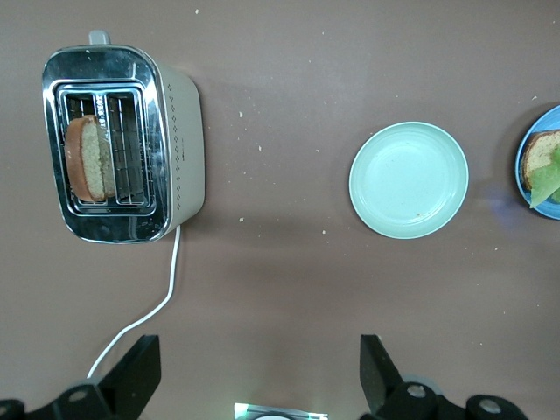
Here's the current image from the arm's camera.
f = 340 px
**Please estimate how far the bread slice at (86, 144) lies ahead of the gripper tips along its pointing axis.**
9.4 inches in the pointing direction.

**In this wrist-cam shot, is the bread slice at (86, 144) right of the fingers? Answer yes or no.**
no

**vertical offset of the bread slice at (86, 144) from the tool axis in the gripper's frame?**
Move 4.8 inches up.

